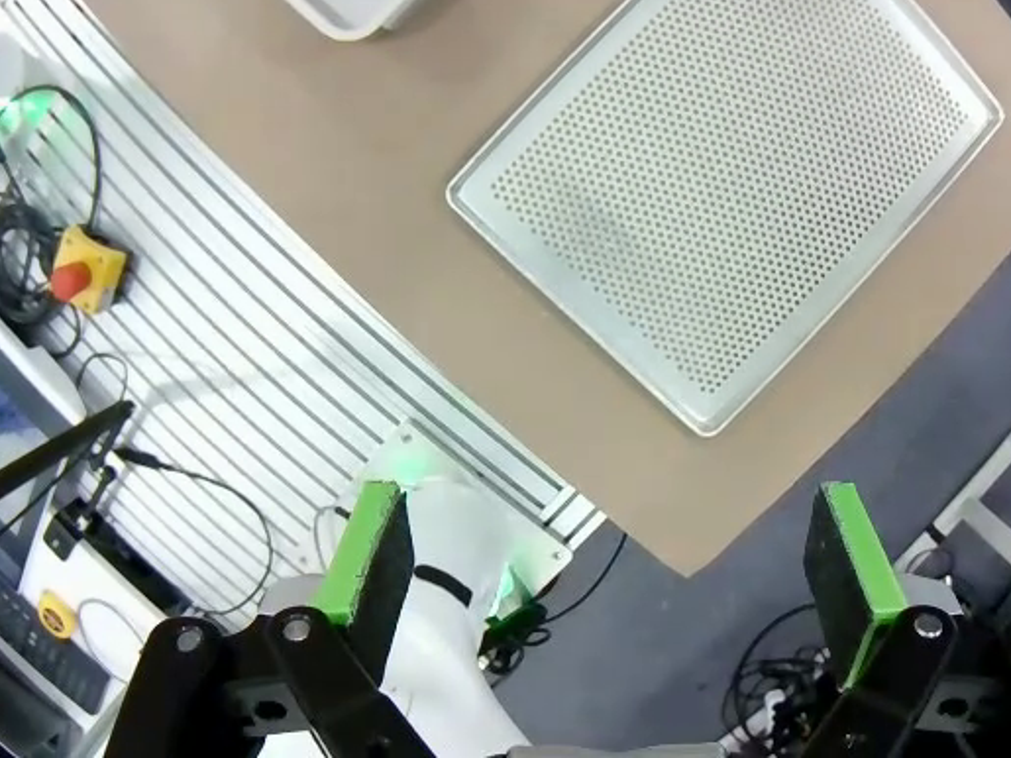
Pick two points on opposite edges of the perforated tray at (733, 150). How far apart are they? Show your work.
Real span ≈ 30.7 cm
Edges: (603, 23), (864, 276)
Span in pixels = √((864 − 603)² + (276 − 23)²) = 363 px
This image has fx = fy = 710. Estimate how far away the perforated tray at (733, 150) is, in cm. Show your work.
Depth = focal length × real span / span in pixels = 710 × 30.7 / 363 = 60.0 cm
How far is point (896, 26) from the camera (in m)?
0.560
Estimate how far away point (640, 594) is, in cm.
160.0
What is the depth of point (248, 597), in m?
0.771
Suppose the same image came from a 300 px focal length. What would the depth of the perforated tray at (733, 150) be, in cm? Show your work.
Depth = focal length × real span / span in pixels = 300 × 30.7 / 363 = 25.4 cm
